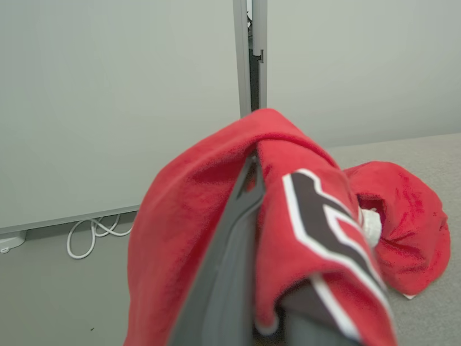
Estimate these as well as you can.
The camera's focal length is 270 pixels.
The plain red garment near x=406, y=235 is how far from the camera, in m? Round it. 0.25
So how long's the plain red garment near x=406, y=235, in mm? 128
